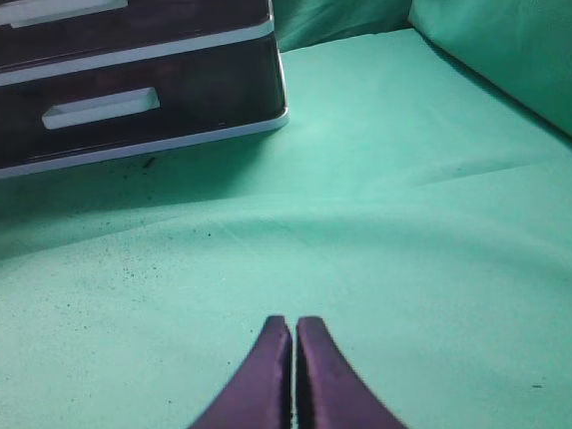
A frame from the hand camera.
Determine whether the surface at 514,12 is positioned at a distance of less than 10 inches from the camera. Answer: no
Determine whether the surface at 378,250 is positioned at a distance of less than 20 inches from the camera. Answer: yes
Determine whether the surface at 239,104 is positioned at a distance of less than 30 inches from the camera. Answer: yes
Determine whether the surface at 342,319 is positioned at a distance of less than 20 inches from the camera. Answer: yes
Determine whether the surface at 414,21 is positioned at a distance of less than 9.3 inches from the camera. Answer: no
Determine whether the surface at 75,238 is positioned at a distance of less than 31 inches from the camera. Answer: yes
